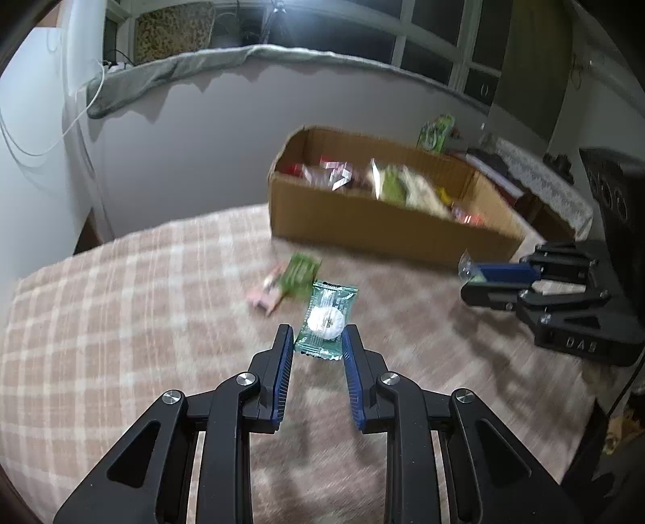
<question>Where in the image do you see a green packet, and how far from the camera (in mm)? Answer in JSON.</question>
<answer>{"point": [300, 274], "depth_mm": 193}</answer>
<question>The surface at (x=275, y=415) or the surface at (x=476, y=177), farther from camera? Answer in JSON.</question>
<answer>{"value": "surface at (x=476, y=177)"}</answer>
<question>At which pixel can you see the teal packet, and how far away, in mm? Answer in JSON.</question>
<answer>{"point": [326, 318], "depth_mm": 129}</answer>
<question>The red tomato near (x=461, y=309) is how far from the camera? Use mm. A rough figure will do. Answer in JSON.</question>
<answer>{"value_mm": null}</answer>
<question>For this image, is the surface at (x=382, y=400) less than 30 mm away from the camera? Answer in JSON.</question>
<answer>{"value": false}</answer>
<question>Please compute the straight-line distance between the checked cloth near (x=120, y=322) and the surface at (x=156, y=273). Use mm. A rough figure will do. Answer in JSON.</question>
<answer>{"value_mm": 54}</answer>
